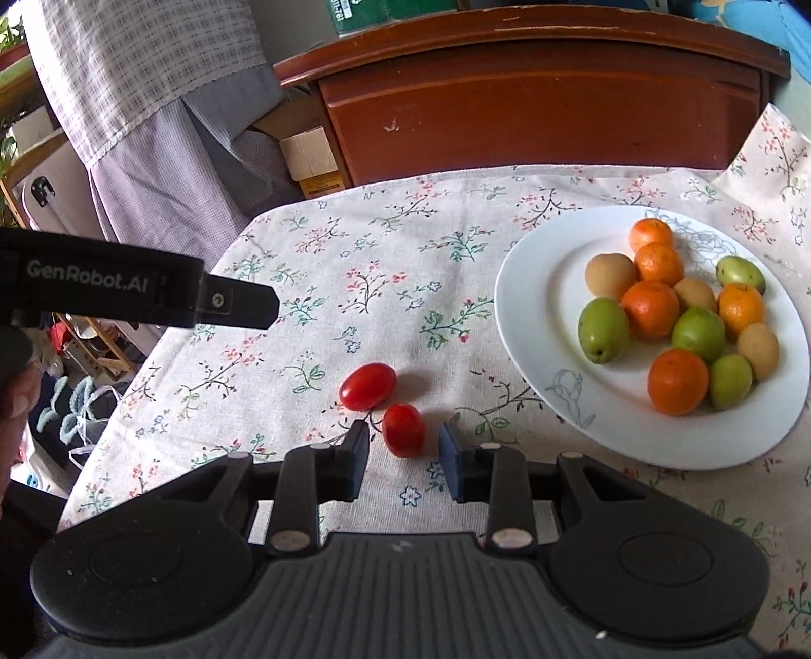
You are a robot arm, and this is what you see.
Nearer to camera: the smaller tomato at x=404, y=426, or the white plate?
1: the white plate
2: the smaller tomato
2
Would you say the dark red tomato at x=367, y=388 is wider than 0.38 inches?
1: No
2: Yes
2
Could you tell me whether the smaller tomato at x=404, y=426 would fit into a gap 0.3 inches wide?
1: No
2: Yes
1
